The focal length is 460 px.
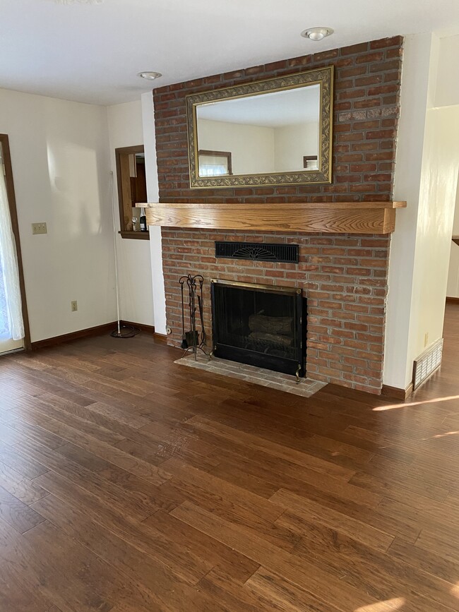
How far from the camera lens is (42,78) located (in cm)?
367

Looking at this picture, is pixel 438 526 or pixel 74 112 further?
pixel 74 112

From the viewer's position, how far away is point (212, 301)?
4.09 metres

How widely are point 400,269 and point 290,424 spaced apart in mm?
1259

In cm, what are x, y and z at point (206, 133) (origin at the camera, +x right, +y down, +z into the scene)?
(-19, -142, 382)

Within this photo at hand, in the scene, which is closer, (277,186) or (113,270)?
(277,186)

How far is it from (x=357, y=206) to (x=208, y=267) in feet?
5.03

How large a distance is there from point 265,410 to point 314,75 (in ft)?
7.53

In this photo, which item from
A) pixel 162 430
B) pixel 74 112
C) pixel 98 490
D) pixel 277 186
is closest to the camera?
pixel 98 490

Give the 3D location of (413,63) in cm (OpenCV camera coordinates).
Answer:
(112, -148, 283)

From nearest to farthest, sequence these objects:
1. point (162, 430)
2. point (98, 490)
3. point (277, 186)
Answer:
point (98, 490)
point (162, 430)
point (277, 186)

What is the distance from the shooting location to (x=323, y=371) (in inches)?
140

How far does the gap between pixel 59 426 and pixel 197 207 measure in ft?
6.53

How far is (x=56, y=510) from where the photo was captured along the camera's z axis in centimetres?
220

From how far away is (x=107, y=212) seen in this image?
507cm

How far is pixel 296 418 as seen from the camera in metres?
3.04

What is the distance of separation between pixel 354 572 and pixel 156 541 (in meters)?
0.82

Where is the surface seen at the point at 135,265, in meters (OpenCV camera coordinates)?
(-1.02, -0.43, 5.00)

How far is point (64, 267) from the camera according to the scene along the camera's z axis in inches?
187

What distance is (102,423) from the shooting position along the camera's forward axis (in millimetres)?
3049

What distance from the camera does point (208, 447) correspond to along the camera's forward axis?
8.88ft

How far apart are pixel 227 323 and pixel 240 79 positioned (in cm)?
196

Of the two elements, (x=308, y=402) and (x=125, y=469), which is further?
(x=308, y=402)
